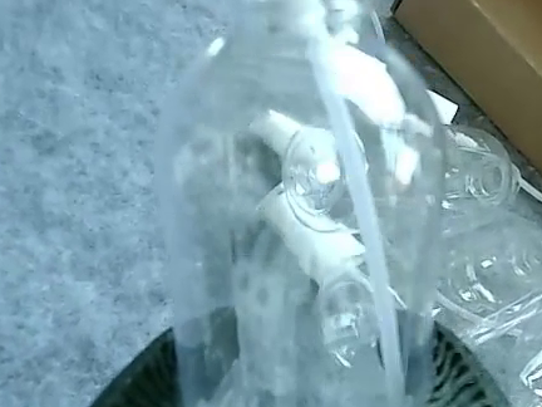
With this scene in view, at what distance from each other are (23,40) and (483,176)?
0.20 m

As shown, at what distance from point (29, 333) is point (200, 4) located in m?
0.16

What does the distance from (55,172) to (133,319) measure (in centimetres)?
6.0

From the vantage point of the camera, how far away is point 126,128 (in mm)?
224

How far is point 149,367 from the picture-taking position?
102 mm

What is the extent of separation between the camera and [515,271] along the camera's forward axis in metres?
0.24

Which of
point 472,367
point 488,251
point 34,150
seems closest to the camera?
point 472,367

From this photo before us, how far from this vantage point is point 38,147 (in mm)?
210

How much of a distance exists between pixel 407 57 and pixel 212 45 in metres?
0.10

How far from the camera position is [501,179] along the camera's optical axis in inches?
10.24

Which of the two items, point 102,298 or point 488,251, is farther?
point 488,251

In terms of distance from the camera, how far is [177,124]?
214mm

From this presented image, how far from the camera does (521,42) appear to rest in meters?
0.32

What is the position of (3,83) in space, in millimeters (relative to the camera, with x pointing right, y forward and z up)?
(-97, 219, 44)

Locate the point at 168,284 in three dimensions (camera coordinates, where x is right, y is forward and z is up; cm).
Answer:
(-3.4, 19.6, -2.7)

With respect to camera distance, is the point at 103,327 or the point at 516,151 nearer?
the point at 103,327

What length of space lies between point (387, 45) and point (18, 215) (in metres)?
0.19

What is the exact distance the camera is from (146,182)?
213 millimetres

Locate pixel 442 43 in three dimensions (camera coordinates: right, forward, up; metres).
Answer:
(0.085, 0.275, 0.079)

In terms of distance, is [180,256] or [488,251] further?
[488,251]

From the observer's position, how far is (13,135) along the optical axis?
0.21 meters

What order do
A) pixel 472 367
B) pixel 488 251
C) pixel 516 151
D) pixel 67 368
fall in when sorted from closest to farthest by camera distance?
pixel 472 367
pixel 67 368
pixel 488 251
pixel 516 151

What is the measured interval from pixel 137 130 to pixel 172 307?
0.07 metres
